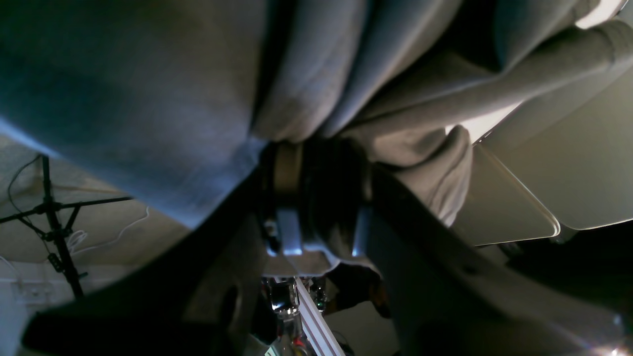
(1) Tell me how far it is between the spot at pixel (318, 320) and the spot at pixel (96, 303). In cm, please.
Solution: approx 92.9 centimetres
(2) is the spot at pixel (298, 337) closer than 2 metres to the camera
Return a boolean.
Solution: true
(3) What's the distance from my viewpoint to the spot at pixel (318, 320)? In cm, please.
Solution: Around 86.9 centimetres.
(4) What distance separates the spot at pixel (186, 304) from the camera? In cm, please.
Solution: Around 5.0 centimetres.
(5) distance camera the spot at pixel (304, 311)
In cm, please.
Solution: Roughly 87.0 centimetres.
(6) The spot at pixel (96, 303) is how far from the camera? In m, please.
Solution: 0.048 metres or so.
